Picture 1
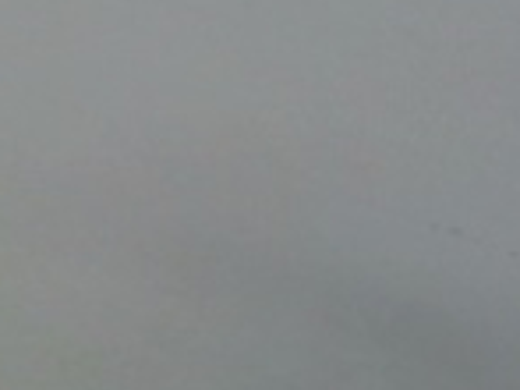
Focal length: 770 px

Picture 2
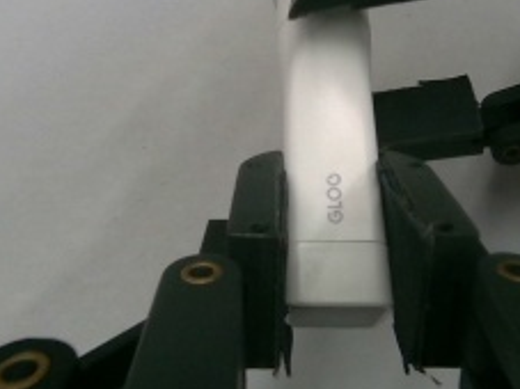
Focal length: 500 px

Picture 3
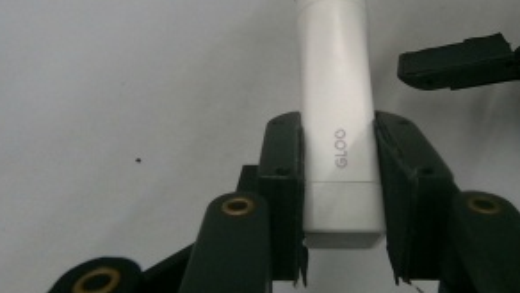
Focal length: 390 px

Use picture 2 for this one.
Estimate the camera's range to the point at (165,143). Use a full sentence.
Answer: Along the camera's viewing axis, the point at (165,143) is 17.7 centimeters out.
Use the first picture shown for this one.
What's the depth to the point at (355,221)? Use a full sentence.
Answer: The distance from the camera to the point at (355,221) comes out to 20.7 centimeters.
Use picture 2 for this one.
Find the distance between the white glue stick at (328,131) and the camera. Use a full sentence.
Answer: The depth at the white glue stick at (328,131) is 9.1 centimeters.
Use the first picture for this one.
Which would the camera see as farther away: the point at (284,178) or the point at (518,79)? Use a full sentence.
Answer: From the camera's viewpoint, the farther of the point at (284,178) and the point at (518,79) is the point at (518,79).
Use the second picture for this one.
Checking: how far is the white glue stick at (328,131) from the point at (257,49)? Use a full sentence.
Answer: A straight line from the white glue stick at (328,131) to the point at (257,49) would be 11.8 centimeters long.
